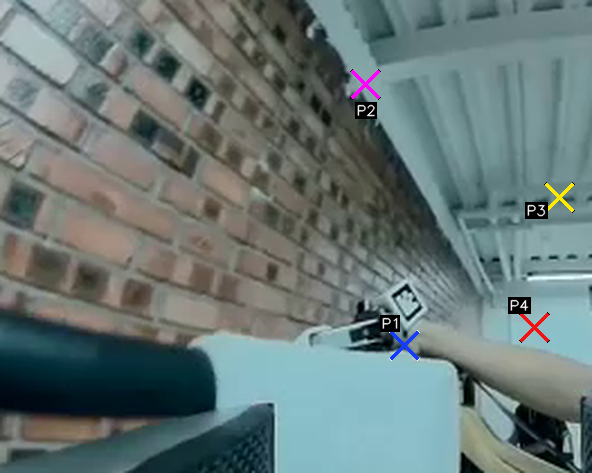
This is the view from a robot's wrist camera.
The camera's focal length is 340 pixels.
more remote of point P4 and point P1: Point P4
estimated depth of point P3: 2.08 meters
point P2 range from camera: 1.21 meters
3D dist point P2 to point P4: 3.59 meters
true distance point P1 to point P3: 2.48 meters
